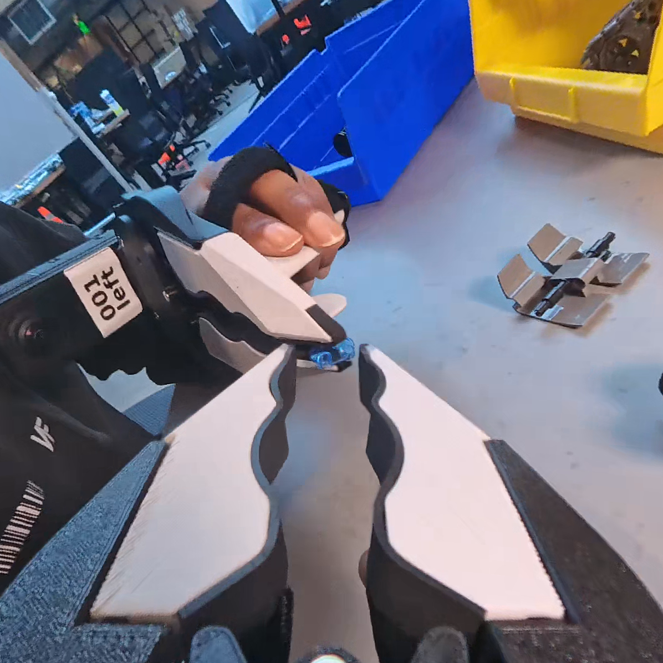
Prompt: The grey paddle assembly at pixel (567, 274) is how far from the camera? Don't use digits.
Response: ten inches

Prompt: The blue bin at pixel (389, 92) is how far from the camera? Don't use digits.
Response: eighteen inches

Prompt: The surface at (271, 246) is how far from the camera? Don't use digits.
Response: seven inches

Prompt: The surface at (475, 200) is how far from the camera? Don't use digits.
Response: fifteen inches

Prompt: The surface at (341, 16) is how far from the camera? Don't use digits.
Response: eighty-five inches

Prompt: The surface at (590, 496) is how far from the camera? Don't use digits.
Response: seven inches

